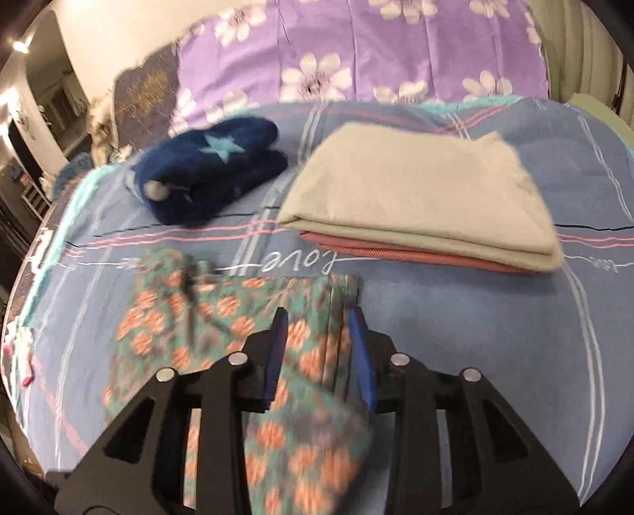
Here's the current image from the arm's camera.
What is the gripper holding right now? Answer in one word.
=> Nothing
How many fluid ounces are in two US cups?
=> 16 fluid ounces
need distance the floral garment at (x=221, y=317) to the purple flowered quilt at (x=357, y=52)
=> About 80.6 cm
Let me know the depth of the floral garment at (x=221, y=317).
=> About 18.6 cm
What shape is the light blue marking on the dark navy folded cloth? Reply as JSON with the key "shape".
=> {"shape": "star"}
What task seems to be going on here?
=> Folding laundry on a bed
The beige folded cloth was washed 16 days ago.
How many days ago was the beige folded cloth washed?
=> The beige folded cloth was washed 16 days ago.
